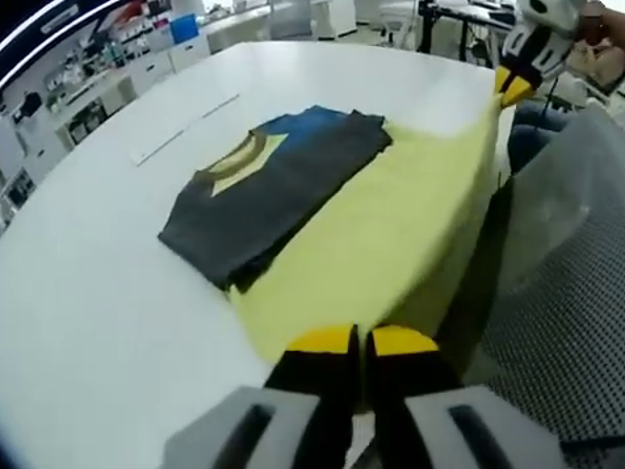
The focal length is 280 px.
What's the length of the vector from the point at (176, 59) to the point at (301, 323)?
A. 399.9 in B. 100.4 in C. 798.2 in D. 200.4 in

B.

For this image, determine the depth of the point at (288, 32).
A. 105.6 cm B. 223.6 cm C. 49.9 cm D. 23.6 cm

B.

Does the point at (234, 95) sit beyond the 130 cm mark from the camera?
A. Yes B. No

B.

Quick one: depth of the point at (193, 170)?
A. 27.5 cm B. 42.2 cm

B.

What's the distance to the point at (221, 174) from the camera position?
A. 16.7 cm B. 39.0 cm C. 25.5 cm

B.

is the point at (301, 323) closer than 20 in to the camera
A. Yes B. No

A.

